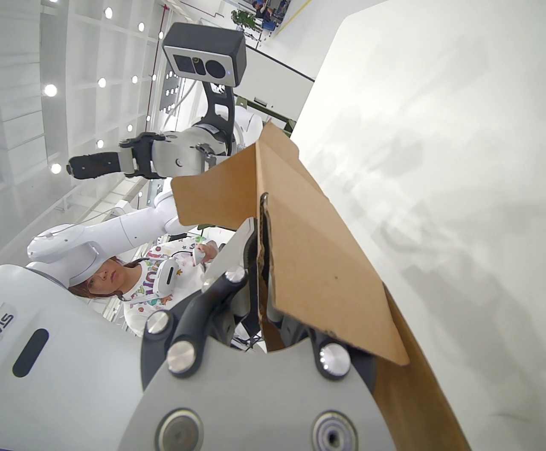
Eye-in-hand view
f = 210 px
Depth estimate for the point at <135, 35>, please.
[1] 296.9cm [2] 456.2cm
2

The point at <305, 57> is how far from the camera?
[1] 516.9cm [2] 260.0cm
2

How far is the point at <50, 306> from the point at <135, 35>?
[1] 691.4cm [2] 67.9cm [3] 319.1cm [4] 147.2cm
1

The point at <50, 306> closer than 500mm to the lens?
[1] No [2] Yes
2

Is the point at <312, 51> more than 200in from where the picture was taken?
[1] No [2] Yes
1

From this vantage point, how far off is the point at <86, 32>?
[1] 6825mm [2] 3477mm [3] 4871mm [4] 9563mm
2

